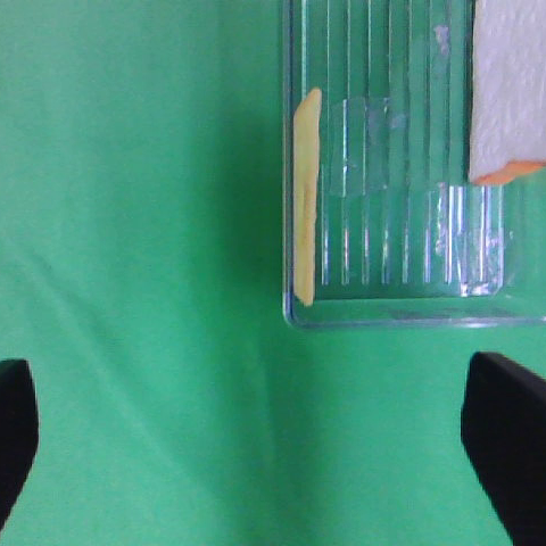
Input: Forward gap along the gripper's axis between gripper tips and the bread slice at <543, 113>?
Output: 14.0 cm
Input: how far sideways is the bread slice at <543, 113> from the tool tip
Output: 12.6 cm to the right
